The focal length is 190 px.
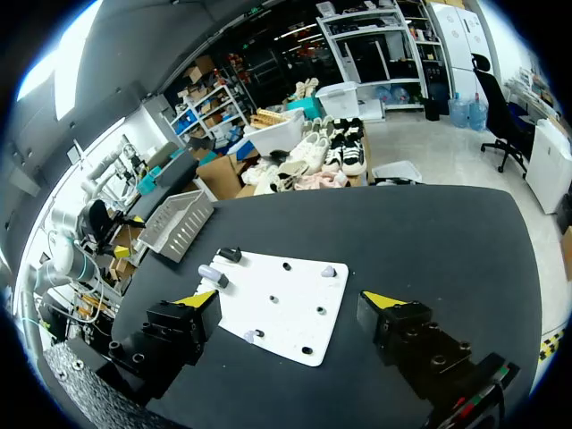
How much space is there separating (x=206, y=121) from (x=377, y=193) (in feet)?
13.898

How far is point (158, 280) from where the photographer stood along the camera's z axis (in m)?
0.475

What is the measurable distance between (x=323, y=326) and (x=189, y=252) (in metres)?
0.436

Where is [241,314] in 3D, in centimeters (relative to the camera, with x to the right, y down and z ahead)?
(-8.2, 15.2, 28.7)

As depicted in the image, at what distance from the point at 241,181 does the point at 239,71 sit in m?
2.664

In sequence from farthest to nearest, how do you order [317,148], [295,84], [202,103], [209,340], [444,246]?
[202,103]
[295,84]
[317,148]
[209,340]
[444,246]

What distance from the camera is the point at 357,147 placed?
0.798 m

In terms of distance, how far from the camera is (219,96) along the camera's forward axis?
9.612ft

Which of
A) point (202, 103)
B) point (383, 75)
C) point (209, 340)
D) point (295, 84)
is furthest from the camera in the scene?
point (202, 103)

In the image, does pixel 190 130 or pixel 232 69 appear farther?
pixel 190 130

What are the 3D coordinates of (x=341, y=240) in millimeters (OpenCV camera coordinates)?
(90, 28, 317)

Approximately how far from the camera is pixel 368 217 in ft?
1.066

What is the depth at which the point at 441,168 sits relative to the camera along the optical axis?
48.49 inches

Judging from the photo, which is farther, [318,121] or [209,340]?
[318,121]

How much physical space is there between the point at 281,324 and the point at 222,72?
3.724 meters

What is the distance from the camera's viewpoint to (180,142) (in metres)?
4.164

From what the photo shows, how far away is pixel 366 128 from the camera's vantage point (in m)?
2.208

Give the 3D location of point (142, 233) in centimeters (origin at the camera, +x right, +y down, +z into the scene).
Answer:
(-62.8, 3.9, 62.4)

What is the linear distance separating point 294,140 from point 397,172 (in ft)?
3.008

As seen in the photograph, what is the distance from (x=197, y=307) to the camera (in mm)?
75

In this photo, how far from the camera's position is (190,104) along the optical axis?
306.5cm

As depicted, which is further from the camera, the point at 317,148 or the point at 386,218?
the point at 317,148

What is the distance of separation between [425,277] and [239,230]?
40.7 cm
